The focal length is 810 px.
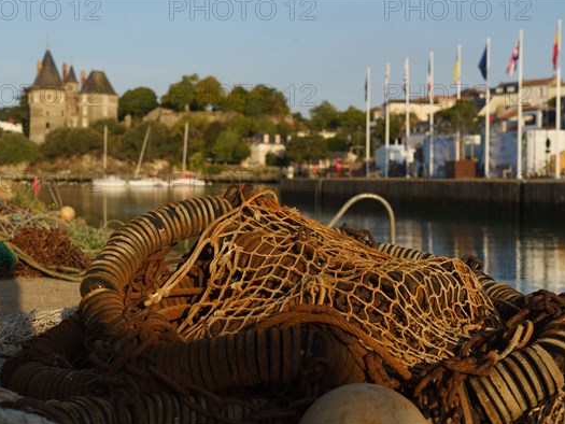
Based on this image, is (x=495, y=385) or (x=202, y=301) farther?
(x=202, y=301)

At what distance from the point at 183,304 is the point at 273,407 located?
44.1 inches

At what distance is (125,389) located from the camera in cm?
339

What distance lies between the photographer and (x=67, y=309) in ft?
22.1

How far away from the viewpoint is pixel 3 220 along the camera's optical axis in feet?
46.7

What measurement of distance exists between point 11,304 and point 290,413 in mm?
6359

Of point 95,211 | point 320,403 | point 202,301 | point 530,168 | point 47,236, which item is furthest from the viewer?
point 530,168

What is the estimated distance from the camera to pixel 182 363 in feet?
11.4

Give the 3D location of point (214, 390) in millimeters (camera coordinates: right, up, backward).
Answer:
(-291, -765, -3487)

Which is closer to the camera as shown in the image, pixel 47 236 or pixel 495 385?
pixel 495 385

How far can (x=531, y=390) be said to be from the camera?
363 cm

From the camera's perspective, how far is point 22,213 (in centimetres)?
1687

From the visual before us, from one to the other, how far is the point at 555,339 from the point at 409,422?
1.07 m

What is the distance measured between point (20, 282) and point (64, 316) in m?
4.91

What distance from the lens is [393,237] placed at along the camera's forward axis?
10.4 m

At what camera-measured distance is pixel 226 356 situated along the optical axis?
3.44 m

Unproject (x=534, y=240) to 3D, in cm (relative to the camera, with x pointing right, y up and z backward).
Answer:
(955, -108, -3093)

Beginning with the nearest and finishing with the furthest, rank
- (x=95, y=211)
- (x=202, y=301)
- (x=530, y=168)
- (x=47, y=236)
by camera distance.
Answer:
(x=202, y=301), (x=47, y=236), (x=95, y=211), (x=530, y=168)

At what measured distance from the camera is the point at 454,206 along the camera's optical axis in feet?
153

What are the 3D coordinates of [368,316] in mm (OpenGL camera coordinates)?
(414, -505, -3917)

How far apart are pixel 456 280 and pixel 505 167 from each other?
58033 mm

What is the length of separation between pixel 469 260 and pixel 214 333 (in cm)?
201
